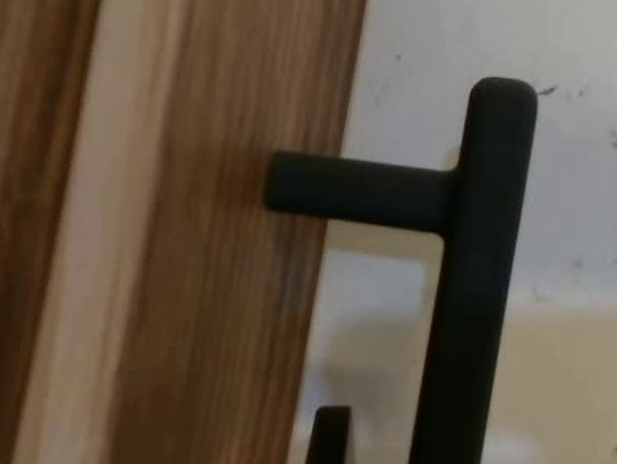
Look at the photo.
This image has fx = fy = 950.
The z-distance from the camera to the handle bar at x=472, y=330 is 19.6 centimetres.
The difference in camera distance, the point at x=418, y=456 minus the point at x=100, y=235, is 3.9 centimetres.
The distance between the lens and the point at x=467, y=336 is 19.6 centimetres.
